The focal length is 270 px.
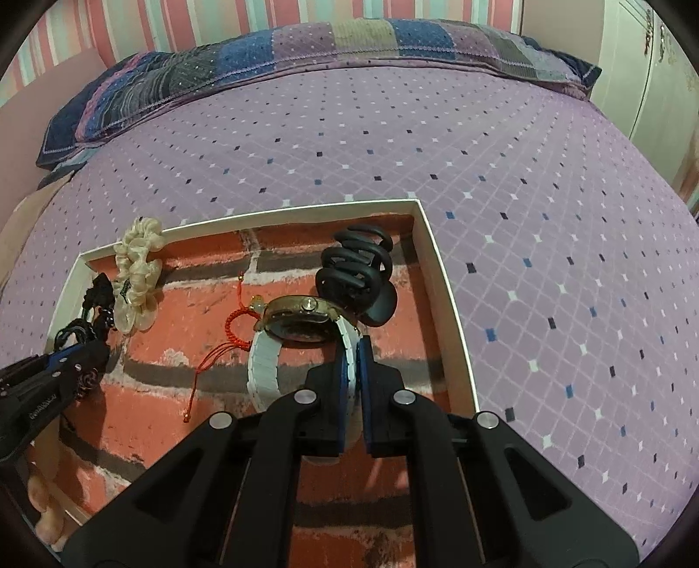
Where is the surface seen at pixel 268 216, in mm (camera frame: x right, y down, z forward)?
(-55, -42, 174)

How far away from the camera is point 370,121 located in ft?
1.024

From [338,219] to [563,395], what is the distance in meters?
0.194

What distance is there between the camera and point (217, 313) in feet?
0.551

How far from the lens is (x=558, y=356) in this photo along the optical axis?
0.135 metres

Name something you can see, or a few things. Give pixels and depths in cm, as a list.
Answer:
- purple dotted bed cover (546, 197): 22.0 cm

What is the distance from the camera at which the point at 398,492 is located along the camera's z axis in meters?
0.103

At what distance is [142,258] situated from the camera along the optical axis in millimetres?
142

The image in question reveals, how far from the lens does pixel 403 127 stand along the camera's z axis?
0.299 meters

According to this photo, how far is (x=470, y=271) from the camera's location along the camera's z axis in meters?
0.177

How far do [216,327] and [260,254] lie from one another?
0.063m

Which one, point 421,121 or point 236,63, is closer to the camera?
point 421,121

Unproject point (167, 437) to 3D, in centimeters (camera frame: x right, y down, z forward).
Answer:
(-11.4, 9.9, 11.9)

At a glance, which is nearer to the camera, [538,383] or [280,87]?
[538,383]

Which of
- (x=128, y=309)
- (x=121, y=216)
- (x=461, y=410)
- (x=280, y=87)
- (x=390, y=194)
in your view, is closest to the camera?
(x=461, y=410)

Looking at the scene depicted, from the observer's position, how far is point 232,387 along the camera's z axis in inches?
5.49

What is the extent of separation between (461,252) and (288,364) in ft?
0.461

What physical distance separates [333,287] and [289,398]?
0.195 ft
